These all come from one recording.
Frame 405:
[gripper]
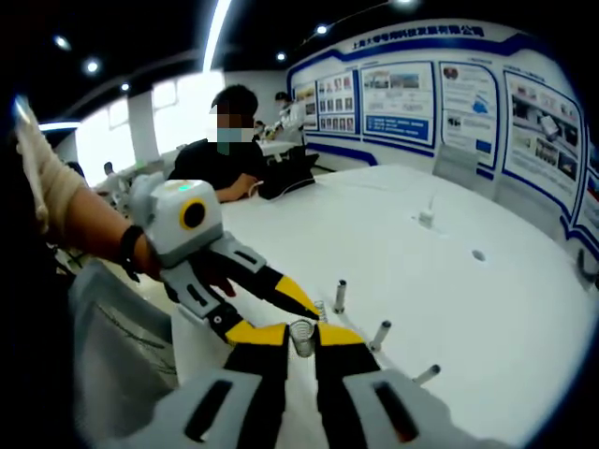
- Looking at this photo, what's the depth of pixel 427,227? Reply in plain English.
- I'd estimate 43.2 centimeters.
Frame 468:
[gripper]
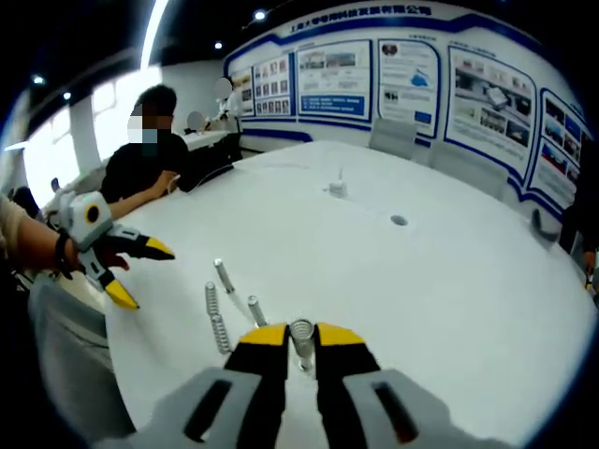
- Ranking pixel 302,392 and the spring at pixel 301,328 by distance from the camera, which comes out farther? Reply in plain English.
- Pixel 302,392 sits farther back.
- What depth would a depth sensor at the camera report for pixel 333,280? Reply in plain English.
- Depth: 28.0 centimeters.
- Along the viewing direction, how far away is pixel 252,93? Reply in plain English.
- It's about 304.1 centimeters away.
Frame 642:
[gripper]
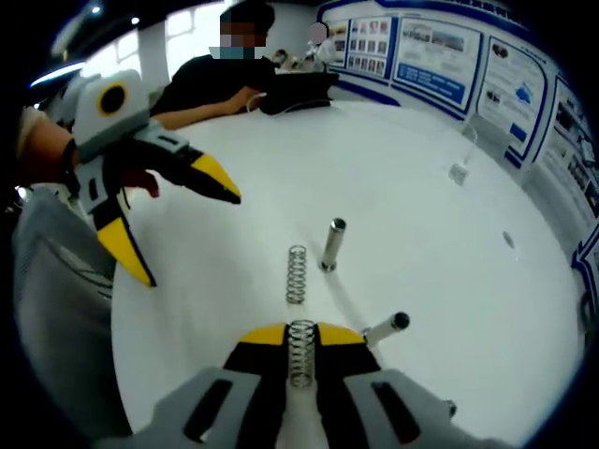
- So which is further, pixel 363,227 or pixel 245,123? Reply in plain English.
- Pixel 245,123 is deeper.
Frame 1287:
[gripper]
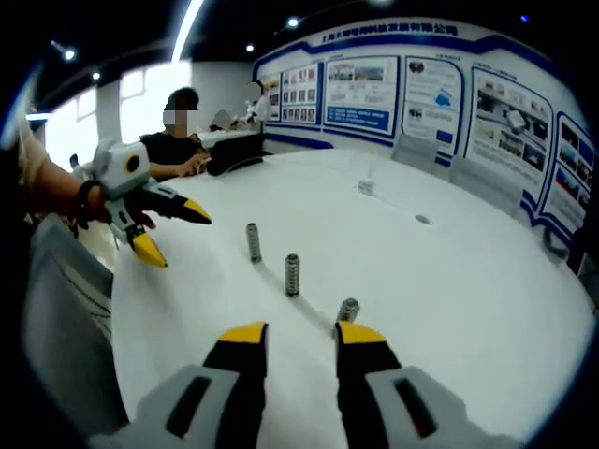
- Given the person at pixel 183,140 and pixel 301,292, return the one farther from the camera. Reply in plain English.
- The person at pixel 183,140 is more distant.
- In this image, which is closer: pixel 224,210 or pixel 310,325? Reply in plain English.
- The nearer one is pixel 310,325.
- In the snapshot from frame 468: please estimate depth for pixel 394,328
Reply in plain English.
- Depth: 20.8 centimeters.
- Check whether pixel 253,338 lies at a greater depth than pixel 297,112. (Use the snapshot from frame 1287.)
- no
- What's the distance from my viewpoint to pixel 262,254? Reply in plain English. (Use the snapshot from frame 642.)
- It's 18.6 centimeters away.
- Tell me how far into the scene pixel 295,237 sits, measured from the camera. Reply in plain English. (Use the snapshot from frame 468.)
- I'd estimate 36.2 centimeters.
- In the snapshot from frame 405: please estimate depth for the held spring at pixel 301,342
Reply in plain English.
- I'd say 10.9 centimeters.
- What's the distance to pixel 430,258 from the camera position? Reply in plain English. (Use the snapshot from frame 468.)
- It's about 30.2 centimeters away.
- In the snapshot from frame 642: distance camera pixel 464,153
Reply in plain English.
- 44.3 centimeters from the camera.
